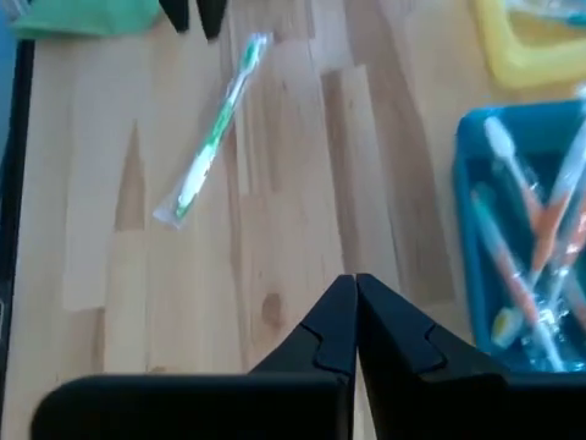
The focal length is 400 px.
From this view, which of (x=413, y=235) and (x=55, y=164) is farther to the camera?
(x=55, y=164)

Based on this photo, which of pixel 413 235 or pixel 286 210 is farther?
pixel 286 210

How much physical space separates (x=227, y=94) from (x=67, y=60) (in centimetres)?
19.6

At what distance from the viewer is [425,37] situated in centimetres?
37.1

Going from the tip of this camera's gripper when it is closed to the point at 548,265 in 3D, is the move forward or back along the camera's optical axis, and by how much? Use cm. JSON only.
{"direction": "forward", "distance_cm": 15.8}

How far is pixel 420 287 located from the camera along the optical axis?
318 mm

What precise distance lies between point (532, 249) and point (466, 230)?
0.05m

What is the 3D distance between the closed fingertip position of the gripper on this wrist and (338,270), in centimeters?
22.9

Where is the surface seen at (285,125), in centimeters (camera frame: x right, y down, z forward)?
(-0.7, -9.0, 37.8)

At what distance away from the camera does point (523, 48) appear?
0.939 feet

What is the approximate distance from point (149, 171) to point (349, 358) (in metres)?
0.37

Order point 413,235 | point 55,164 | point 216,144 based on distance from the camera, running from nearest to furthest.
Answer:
point 413,235 → point 216,144 → point 55,164

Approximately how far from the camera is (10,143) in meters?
0.44

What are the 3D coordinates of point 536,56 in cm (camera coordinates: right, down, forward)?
(18.5, -12.4, 28.5)

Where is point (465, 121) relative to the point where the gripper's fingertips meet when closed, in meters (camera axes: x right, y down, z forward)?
(0.106, -0.089, 0.168)

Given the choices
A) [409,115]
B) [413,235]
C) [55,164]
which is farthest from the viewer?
[55,164]

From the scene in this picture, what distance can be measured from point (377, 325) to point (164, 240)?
327mm

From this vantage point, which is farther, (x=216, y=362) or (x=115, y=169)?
(x=115, y=169)

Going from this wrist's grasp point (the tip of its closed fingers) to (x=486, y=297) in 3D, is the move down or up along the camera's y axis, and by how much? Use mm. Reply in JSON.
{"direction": "down", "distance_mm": 42}

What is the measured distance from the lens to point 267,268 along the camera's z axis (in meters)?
0.35

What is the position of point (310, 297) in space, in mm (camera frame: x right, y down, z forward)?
(16, 65, 334)

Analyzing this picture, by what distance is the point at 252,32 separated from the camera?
16.17 inches

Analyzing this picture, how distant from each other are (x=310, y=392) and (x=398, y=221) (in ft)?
1.03

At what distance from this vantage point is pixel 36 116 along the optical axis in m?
0.44

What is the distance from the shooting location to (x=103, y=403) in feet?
0.12

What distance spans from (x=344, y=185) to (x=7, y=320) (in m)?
0.33

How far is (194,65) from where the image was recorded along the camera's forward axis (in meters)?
0.41
